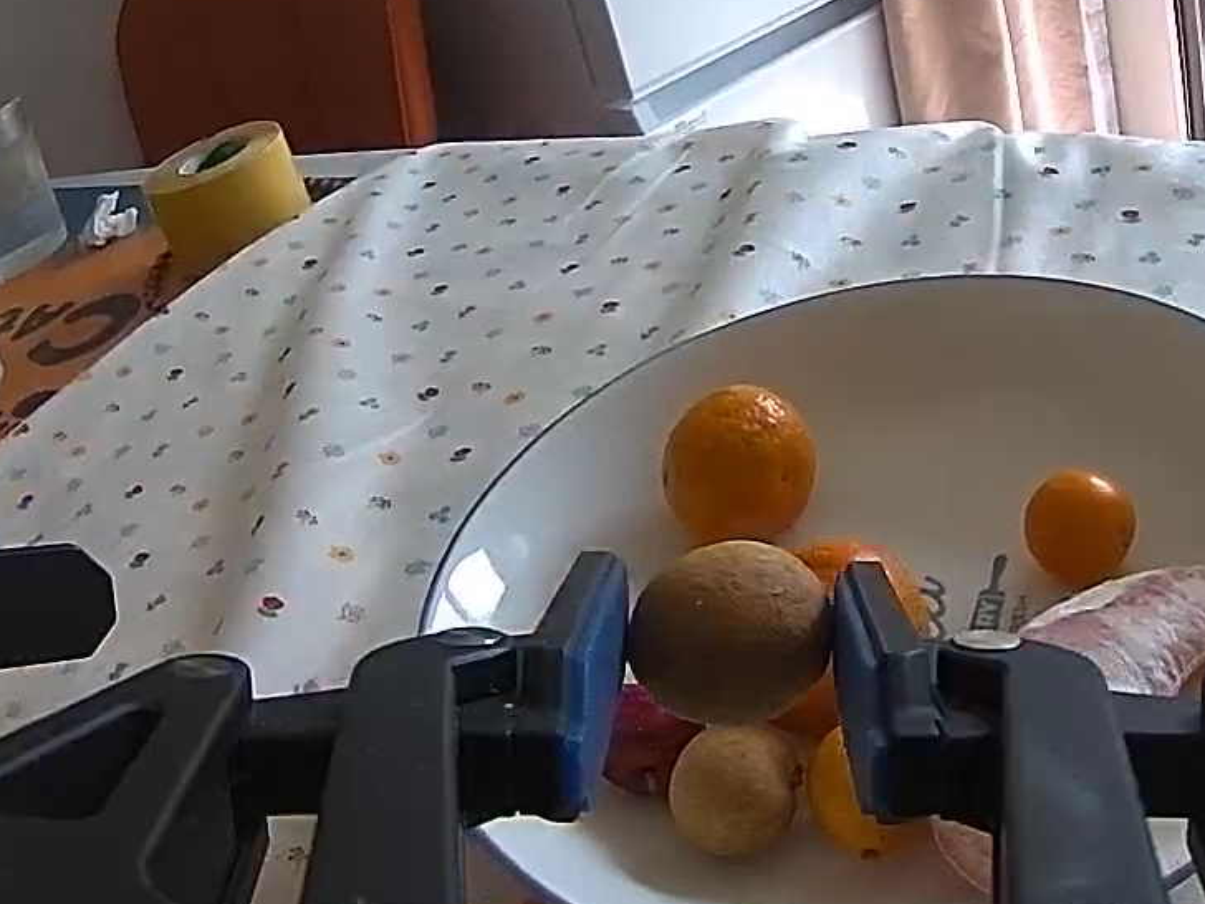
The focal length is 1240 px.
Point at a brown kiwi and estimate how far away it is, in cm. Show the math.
Pixel: (724, 631)
Edge pixels: (727, 542), (727, 724)
Size in pixels = 724 − 542 = 182 px
Real size ≈ 2.0 cm
Depth = focal length × real size / size in pixels = 1240 × 2.0 / 182 = 13.6 cm
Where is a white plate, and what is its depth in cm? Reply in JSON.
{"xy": [945, 393], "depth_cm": 32.6}
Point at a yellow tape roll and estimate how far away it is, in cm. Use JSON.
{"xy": [227, 191], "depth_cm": 57.1}
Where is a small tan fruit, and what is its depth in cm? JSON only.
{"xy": [734, 782], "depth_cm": 22.3}
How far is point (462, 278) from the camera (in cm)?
50.3
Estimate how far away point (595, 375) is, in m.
0.414
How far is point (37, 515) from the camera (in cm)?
41.2
